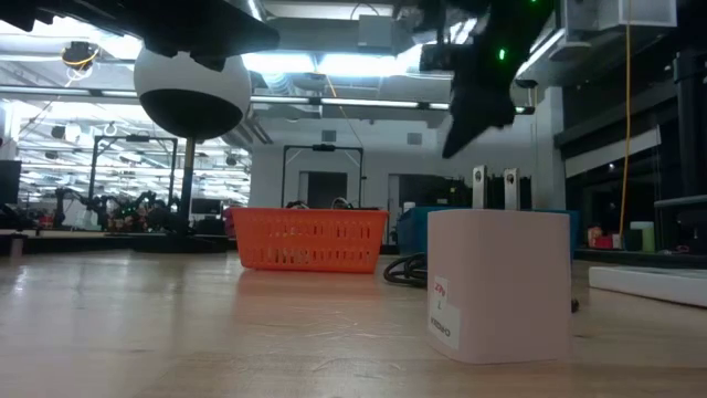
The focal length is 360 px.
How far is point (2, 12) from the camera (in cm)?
27.0
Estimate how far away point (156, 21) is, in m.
0.263
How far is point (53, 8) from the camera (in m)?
0.272
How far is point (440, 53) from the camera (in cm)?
38.3
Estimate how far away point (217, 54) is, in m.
0.289
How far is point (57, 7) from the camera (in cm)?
26.8
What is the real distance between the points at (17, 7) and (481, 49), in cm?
41.6
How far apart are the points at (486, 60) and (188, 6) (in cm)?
29.4
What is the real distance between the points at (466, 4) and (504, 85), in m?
0.094
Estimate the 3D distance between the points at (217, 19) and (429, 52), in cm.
21.9
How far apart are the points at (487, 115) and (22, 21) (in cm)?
40.4
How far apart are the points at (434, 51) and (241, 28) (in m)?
0.208
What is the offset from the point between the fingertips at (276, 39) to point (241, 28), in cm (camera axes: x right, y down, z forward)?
-2.4, -0.4, -1.0
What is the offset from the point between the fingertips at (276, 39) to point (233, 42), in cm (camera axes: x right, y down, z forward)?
-3.0, 0.7, -0.9
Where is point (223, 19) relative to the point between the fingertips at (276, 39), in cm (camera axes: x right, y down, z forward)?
-3.6, -0.9, -1.3
